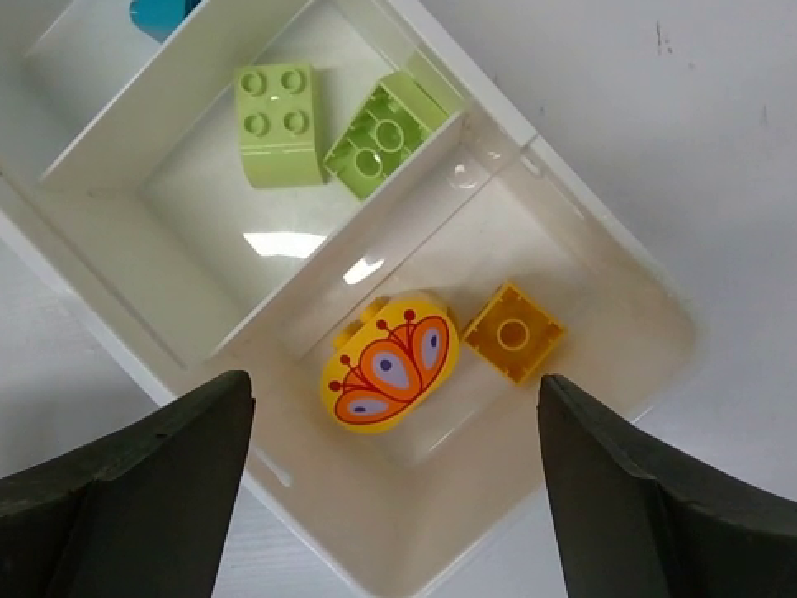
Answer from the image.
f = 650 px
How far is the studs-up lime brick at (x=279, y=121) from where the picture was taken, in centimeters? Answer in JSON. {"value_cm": 26.1}
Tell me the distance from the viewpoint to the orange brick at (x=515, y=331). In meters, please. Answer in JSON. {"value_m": 0.268}
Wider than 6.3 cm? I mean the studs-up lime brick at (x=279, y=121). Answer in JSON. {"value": false}
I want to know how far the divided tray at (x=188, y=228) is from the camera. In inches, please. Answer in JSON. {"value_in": 11.5}
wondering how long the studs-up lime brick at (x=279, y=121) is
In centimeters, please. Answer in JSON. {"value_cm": 4.9}
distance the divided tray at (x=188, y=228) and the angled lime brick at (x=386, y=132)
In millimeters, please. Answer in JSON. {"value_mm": 102}
